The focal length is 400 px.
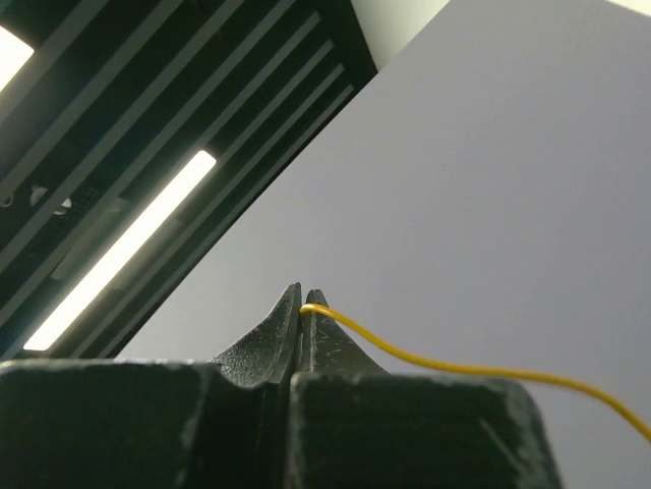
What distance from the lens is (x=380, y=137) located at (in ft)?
2.417

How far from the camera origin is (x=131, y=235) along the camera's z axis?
173.6cm

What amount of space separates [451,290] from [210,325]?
1.408 feet

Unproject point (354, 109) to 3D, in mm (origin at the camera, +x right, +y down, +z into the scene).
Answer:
(59, -268, 776)

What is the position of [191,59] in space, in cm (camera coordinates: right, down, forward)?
(-47.7, -67.5, 142.4)

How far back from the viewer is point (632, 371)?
523 mm

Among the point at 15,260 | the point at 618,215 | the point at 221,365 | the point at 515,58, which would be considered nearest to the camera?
the point at 221,365

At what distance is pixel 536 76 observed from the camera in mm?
676

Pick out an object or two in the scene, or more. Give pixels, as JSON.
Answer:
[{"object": "yellow cable", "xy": [427, 363]}]

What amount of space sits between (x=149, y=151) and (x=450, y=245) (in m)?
1.302

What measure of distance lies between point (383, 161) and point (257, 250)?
0.930 feet

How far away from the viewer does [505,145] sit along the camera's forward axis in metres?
0.655

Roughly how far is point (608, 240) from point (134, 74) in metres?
1.407

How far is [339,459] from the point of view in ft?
0.097

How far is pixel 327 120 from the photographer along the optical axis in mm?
2074

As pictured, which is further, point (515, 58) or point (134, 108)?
point (134, 108)

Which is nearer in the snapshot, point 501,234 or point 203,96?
point 501,234

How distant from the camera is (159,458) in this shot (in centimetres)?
3.0
